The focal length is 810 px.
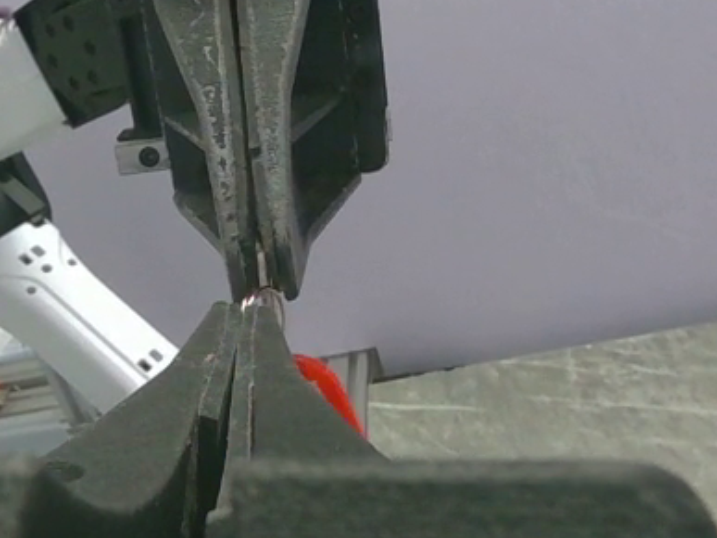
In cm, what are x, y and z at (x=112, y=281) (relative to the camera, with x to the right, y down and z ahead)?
(-24.3, 1.2, 77.2)

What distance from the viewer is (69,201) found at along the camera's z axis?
73.4cm

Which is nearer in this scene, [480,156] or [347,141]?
[347,141]

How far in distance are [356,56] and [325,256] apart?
541mm

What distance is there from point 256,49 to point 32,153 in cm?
61.5

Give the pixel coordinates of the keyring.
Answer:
(260, 288)

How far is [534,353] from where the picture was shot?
745mm

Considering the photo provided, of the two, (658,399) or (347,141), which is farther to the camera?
(658,399)

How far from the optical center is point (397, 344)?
2.598 feet

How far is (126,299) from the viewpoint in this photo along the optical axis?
783mm

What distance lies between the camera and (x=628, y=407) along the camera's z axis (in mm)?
657

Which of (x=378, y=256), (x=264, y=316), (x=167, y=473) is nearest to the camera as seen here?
(x=167, y=473)

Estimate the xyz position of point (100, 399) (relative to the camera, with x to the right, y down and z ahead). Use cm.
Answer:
(-16.0, 8.1, 48.7)

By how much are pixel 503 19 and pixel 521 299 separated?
0.846 ft

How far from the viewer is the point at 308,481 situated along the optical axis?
3.3 centimetres

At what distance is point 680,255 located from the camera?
741 millimetres

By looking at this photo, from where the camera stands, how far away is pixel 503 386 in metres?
0.71

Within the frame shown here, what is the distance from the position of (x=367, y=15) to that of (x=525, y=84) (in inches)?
19.18
